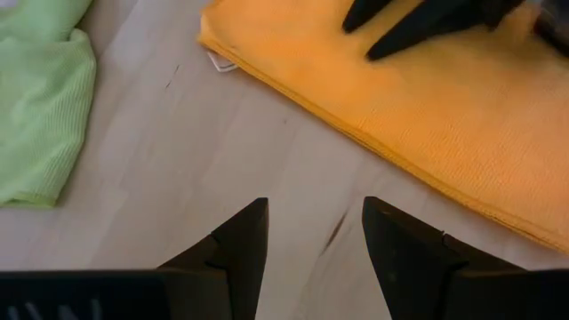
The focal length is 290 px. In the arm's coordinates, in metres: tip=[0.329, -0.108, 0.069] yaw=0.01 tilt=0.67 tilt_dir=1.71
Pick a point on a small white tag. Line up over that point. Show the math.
Small white tag: pixel (224, 65)
Where the gripper would land: (316, 230)
Gap right in the image ≈ -0.067 m
Gap up in the image ≈ 0.127 m
Image right, in the arm's axes = (cos(yaw), sin(yaw)) = (cos(0.01), sin(0.01)) = (1.000, 0.010)
Image up, in the arm's axes = (-sin(yaw), cos(yaw)) = (-0.010, 1.000)
Move = gap right × image right + gap up × image up = -0.067 × (1.000, 0.010) + 0.127 × (-0.010, 1.000) = (-0.068, 0.126) m
New position = tip + move = (0.329, -0.108) + (-0.068, 0.126) = (0.261, 0.018) m
Length of the move = √((-0.068)² + 0.126²) = 0.143 m
Already lined up (within 0.02 m)? 0.143 ≥ 0.02, so no
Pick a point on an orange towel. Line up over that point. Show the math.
Orange towel: pixel (455, 107)
Where the gripper would land: (316, 230)
Gap right in the image ≈ 0.093 m
Gap up in the image ≈ 0.076 m
Image right, in the arm's axes = (cos(yaw), sin(yaw)) = (cos(0.01), sin(0.01)) = (1.000, 0.010)
Image up, in the arm's axes = (-sin(yaw), cos(yaw)) = (-0.010, 1.000)
Move = gap right × image right + gap up × image up = 0.093 × (1.000, 0.010) + 0.076 × (-0.010, 1.000) = (0.092, 0.077) m
New position = tip + move = (0.329, -0.108) + (0.092, 0.077) = (0.421, -0.031) m
Length of the move = √(0.092² + 0.077²) = 0.120 m
Already lined up (within 0.02 m)? 0.120 ≥ 0.02, so no
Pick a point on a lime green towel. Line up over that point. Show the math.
Lime green towel: pixel (48, 68)
Where the gripper would land: (316, 230)
Gap right in the image ≈ -0.205 m
Gap up in the image ≈ 0.125 m
Image right, in the arm's axes = (cos(yaw), sin(yaw)) = (cos(0.01), sin(0.01)) = (1.000, 0.010)
Image up, in the arm's axes = (-sin(yaw), cos(yaw)) = (-0.010, 1.000)
Move = gap right × image right + gap up × image up = -0.205 × (1.000, 0.010) + 0.125 × (-0.010, 1.000) = (-0.206, 0.123) m
New position = tip + move = (0.329, -0.108) + (-0.206, 0.123) = (0.123, 0.015) m
Length of the move = √((-0.206)² + 0.123²) = 0.240 m
Already lined up (within 0.02 m)? 0.240 ≥ 0.02, so no
